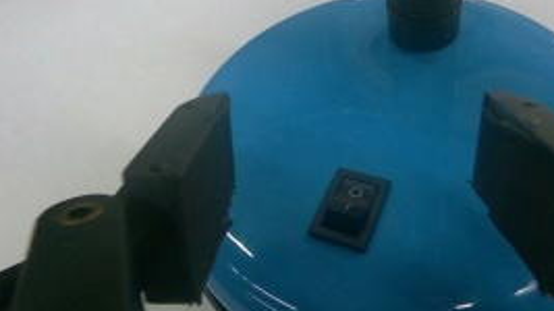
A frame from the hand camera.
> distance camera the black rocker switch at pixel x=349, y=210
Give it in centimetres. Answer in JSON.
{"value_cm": 11.4}
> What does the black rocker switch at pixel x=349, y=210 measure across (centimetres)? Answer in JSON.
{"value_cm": 1.4}
